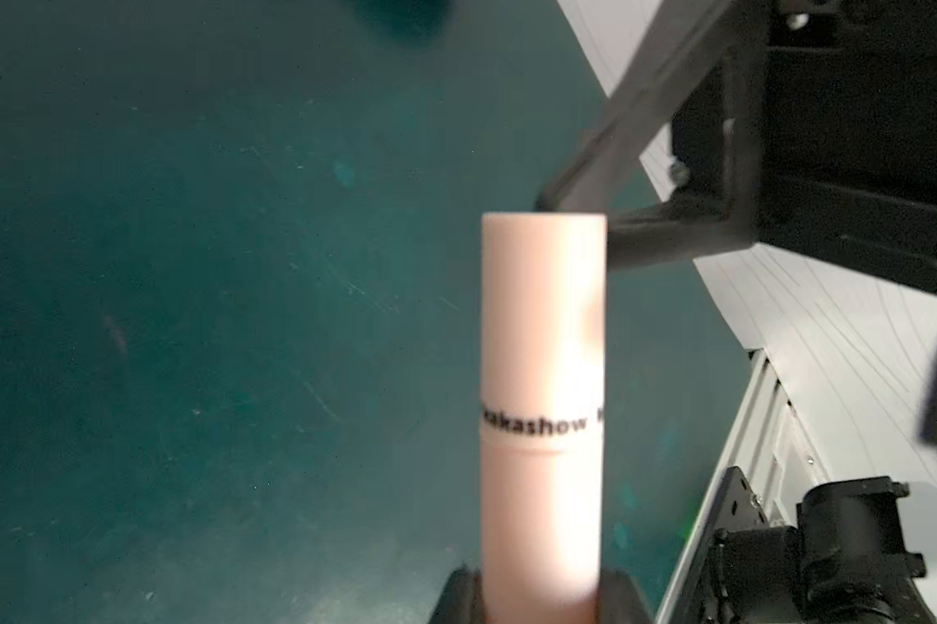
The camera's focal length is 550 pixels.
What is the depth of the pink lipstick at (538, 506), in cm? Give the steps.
Actual size ≈ 1.8 cm
Opposite edges: (480, 506), (601, 507)
Size in pixels = √((601 − 480)² + (507 − 506)²) = 121 px
Depth = focal length × actual size ÷ size in pixels = 550 × 1.8 ÷ 121 = 8.2 cm
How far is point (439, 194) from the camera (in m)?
0.365
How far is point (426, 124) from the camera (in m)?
0.380
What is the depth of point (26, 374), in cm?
18.8
